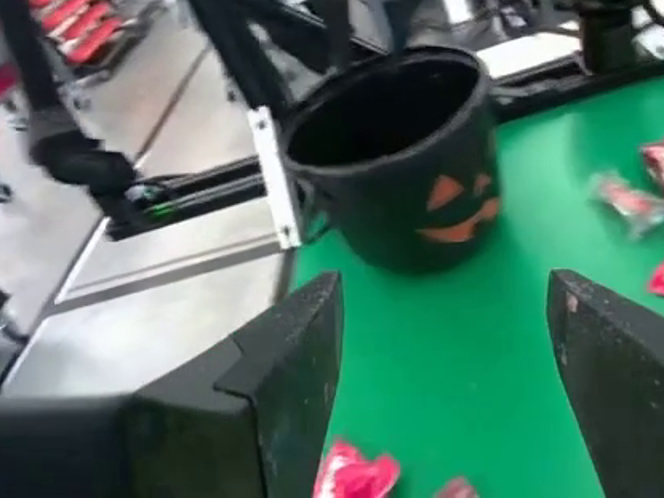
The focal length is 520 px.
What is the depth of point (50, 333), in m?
2.016
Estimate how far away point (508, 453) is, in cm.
31.0
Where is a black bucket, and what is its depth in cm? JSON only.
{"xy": [400, 162], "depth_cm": 33.4}
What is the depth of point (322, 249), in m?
0.510
